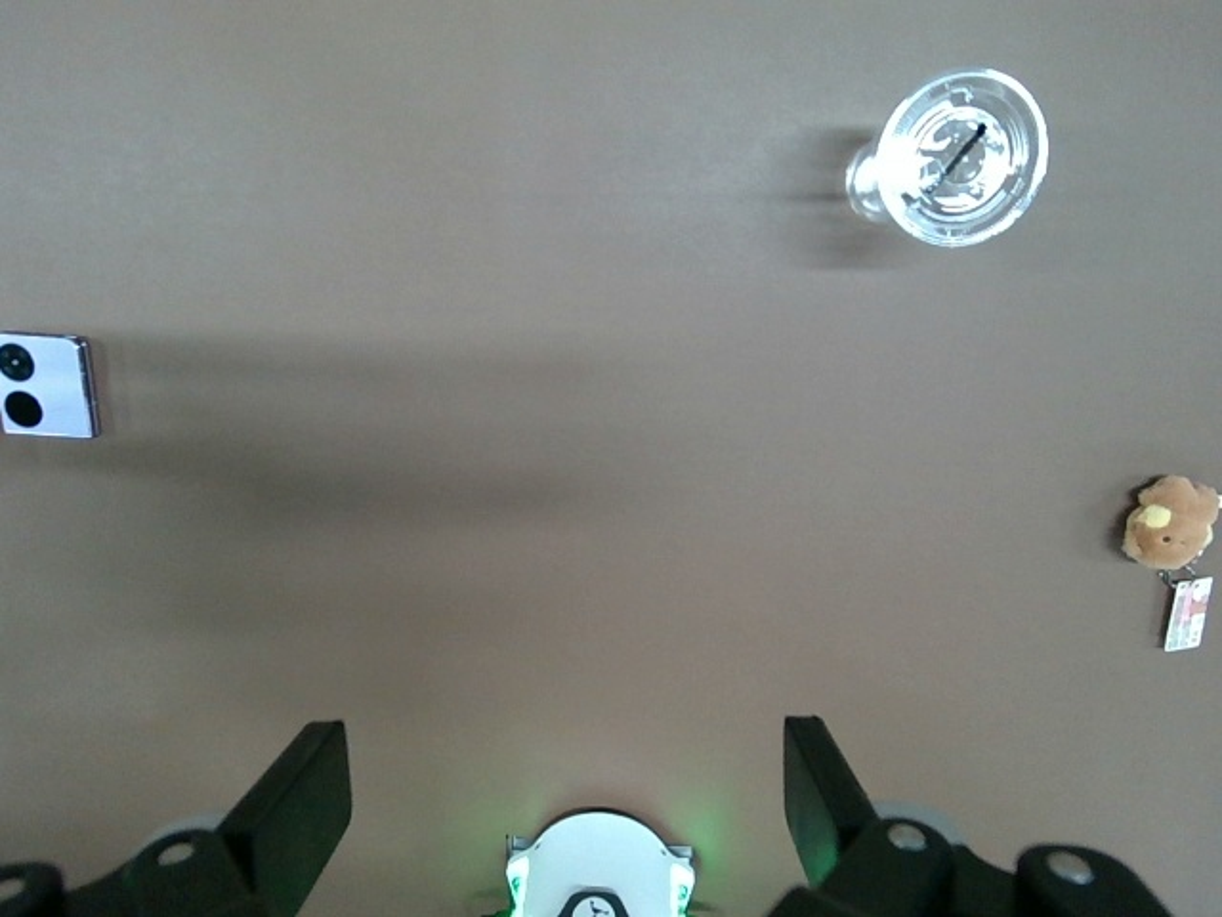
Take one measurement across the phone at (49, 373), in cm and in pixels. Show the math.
Real size: about 8.6 cm
Edges: (49, 335), (49, 436)
Size in the image = 436 - 335 = 101 px
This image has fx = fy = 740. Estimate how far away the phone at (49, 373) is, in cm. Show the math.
Depth = focal length * real size / size in the image = 740 * 8.6 / 101 = 63.0 cm
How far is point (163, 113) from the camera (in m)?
0.56
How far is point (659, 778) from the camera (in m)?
0.72
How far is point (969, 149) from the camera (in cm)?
41.1
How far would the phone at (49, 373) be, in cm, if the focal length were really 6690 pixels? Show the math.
Depth = focal length * real size / size in the image = 6690 * 8.6 / 101 = 569.6 cm
